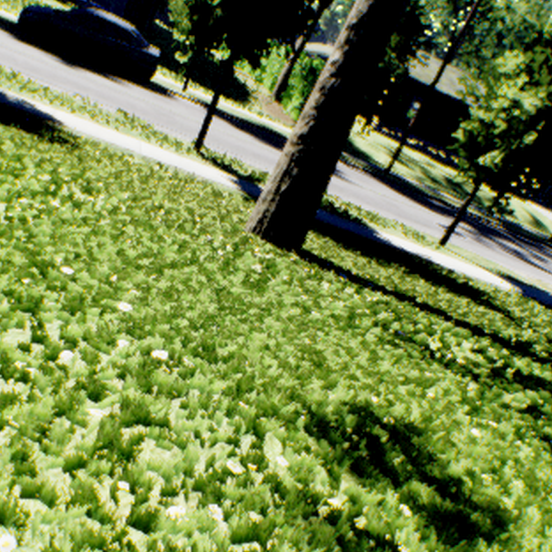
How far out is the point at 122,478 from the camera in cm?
193

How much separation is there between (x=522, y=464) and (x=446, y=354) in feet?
6.29

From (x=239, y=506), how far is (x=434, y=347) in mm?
4130

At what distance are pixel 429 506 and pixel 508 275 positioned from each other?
14.6m

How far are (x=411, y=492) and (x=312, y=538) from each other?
0.77 metres

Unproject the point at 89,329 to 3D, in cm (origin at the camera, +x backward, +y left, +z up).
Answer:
(-293, 101, -29)

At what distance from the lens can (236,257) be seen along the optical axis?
597 centimetres

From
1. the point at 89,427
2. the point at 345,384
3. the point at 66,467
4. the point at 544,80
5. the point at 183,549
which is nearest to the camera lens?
the point at 183,549

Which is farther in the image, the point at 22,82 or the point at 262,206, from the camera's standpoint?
the point at 22,82

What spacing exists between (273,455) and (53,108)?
10641 mm

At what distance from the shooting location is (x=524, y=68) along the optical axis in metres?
14.2

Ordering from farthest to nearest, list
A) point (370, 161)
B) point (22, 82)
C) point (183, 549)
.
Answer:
point (370, 161)
point (22, 82)
point (183, 549)

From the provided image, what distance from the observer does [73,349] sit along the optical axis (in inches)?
104

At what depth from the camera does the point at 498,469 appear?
332cm

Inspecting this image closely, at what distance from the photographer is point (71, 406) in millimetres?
2168

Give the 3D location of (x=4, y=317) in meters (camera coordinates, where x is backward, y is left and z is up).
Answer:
(-2.63, 1.33, -0.21)

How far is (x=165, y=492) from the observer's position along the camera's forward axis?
1995mm

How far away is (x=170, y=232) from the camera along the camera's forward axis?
559cm

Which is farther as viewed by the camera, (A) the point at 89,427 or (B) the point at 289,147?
(B) the point at 289,147

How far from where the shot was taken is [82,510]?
170 cm

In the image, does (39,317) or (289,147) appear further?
(289,147)

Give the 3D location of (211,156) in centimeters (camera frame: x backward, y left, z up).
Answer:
(-1341, 157, 276)

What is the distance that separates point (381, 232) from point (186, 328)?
11.1 m
